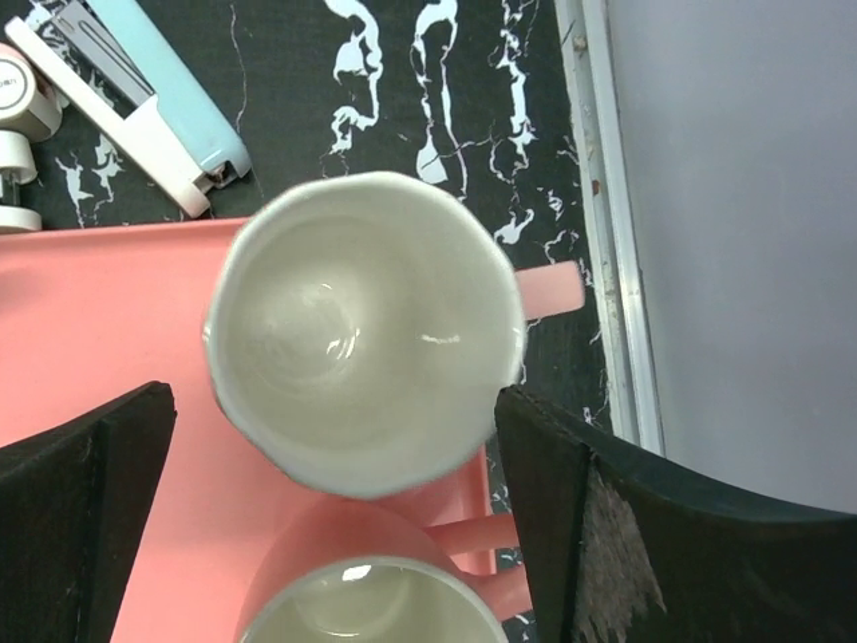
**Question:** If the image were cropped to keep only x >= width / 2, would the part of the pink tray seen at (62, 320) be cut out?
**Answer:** yes

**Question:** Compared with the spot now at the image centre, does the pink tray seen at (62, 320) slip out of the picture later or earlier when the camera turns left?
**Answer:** later

